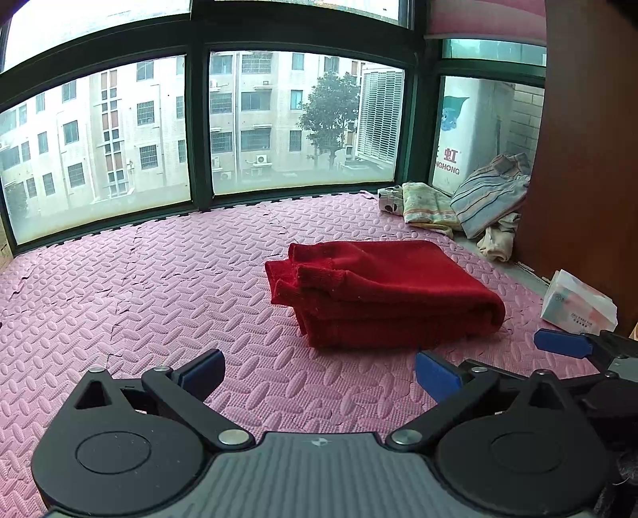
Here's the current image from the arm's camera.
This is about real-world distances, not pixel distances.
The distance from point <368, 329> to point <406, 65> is 76.0 cm.
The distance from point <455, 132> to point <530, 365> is 92.1 cm.
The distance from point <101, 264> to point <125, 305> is 16.4 cm.
